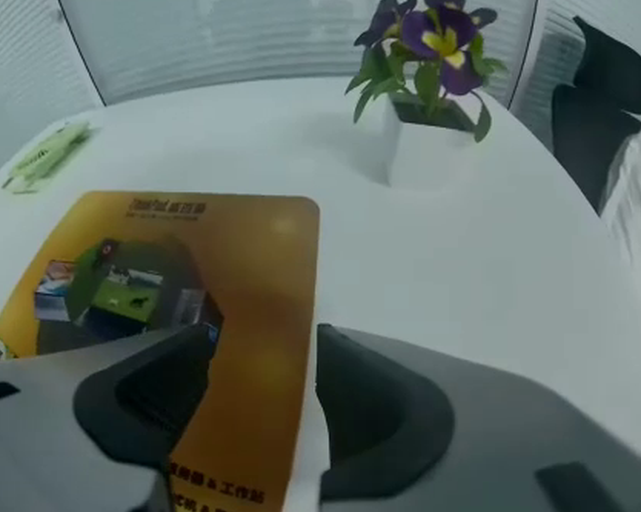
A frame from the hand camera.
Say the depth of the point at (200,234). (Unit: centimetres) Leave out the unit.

16.7

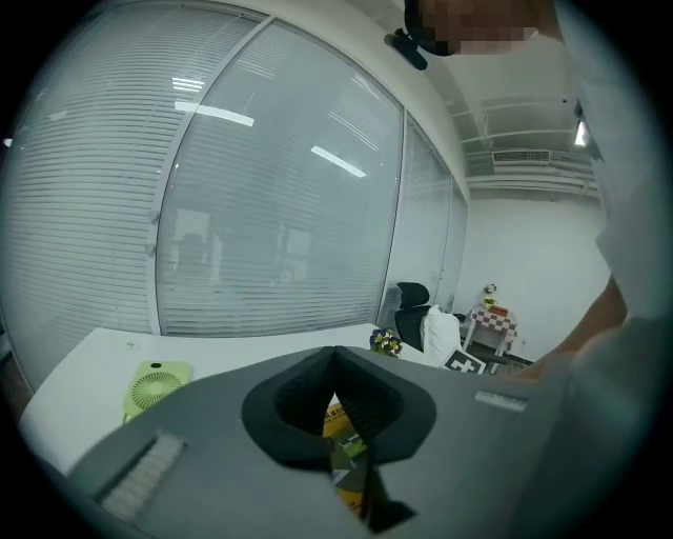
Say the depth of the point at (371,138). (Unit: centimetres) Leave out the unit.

71.6

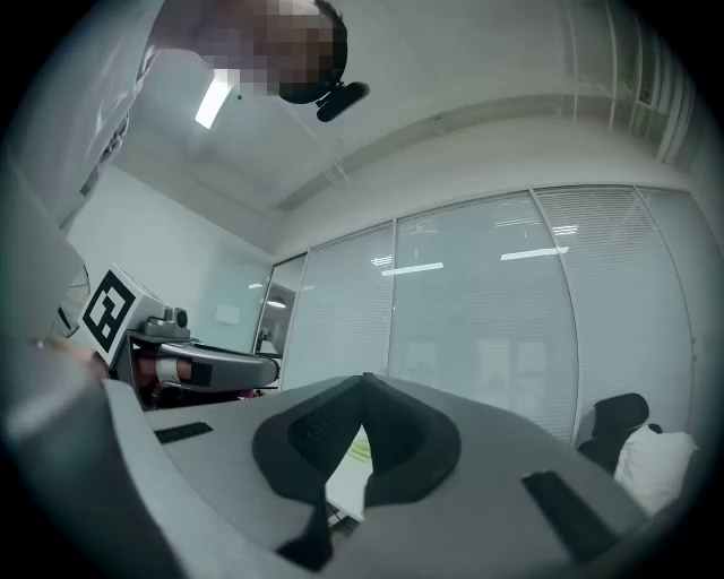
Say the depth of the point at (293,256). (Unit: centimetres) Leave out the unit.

208.7

